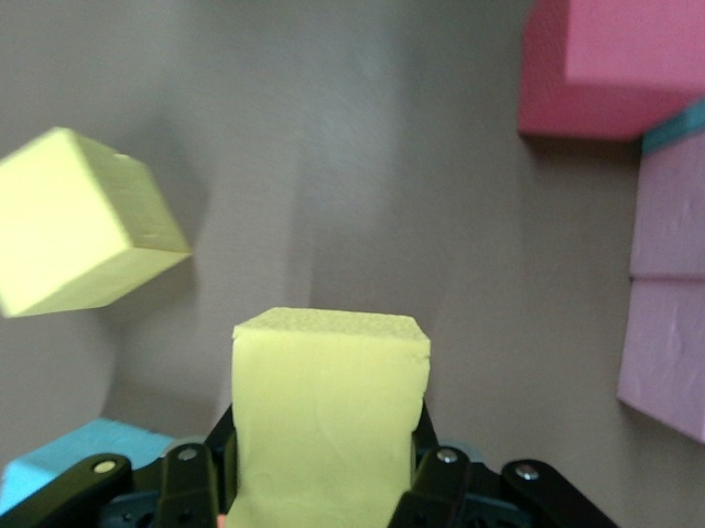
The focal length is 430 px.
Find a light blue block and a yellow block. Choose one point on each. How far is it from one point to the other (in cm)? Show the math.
Light blue block: pixel (30, 472), depth ≈ 17.6 cm
Yellow block: pixel (89, 230), depth ≈ 17.3 cm
Gap across the image ≈ 10.4 cm
Depth gap = 17.6 − 17.3 = 0.3 cm
Straight-line distance = √(gap across the image² + depth gap²) = √(10.4² + 0.3²) = 10.4 cm
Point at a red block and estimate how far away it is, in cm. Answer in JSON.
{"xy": [610, 66], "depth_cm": 16.7}
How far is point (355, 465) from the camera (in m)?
0.127
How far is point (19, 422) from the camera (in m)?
0.239
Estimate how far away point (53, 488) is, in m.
0.100
